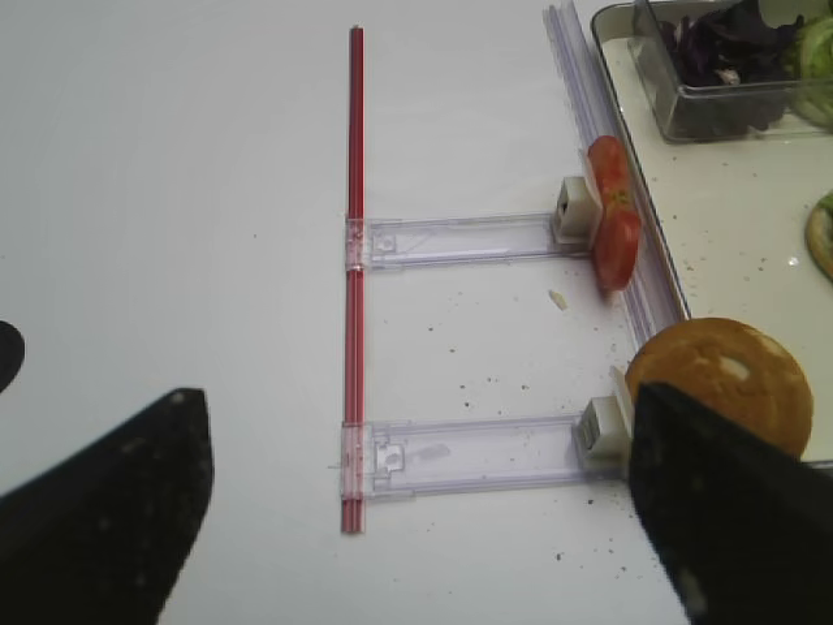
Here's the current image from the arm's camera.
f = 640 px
Query: Camera view: the tomato slice seen at (617,240) left or right of the gripper? Format: JSON
Result: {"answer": "right"}
Query: Would moving the gripper 4 inches in its pointing direction leave it still before the tomato slice seen at (617,240)? Format: JSON
Result: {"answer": true}
